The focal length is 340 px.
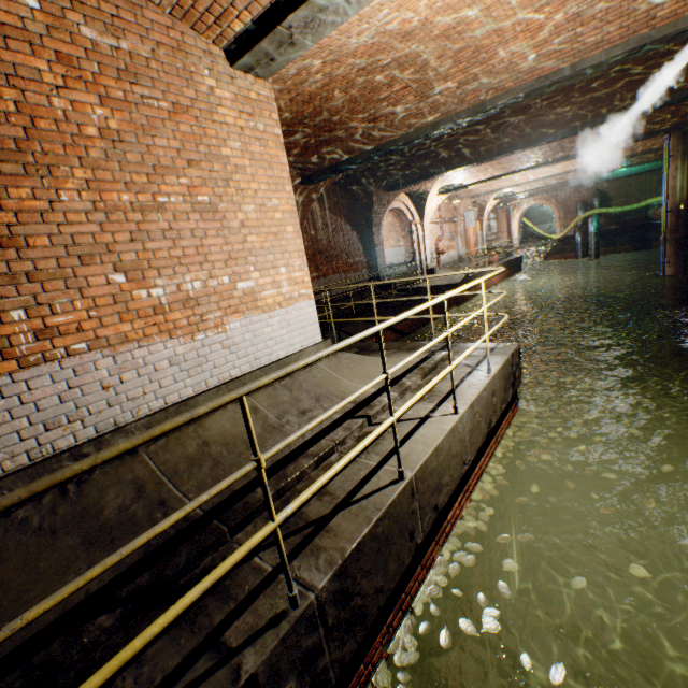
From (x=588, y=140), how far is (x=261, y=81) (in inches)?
547

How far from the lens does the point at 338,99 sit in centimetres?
645

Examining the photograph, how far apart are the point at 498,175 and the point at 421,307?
16.0 meters

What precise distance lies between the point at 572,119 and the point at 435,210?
35.9 ft

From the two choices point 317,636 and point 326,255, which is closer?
point 317,636

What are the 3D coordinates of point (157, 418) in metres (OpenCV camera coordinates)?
(-1.86, 0.74, 3.42)

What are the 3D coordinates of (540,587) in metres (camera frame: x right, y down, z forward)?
(3.58, 4.45, 6.28)

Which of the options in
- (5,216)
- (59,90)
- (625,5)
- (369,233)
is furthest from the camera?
(369,233)

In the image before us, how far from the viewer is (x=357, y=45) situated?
4781 millimetres

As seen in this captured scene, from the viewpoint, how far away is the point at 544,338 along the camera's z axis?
22609 millimetres

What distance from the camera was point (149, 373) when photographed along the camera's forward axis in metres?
3.46

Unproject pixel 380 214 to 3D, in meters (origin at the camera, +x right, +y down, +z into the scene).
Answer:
(1.55, -5.59, 14.85)

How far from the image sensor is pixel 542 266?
31172mm

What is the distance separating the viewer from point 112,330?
10.5 feet

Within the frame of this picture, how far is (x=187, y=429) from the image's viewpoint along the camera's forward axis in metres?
3.54

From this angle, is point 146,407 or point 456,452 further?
point 456,452

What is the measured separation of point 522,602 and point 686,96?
39.8 feet

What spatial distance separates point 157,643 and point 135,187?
3620 millimetres

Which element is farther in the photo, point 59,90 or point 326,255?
point 326,255

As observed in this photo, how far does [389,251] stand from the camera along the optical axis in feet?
66.4

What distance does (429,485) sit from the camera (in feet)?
10.4

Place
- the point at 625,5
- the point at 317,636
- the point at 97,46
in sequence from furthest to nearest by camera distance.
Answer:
1. the point at 625,5
2. the point at 97,46
3. the point at 317,636

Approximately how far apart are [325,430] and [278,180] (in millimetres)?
3410
